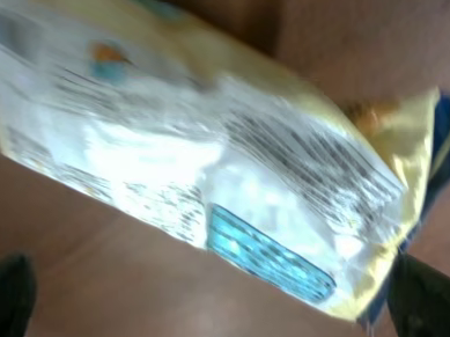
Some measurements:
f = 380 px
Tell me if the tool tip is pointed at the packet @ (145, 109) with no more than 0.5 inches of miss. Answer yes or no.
No.
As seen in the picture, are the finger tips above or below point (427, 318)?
Above.
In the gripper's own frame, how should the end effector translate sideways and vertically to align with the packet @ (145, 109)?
Left 0.9 inches, up 0.9 inches.
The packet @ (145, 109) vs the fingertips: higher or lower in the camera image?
Higher.
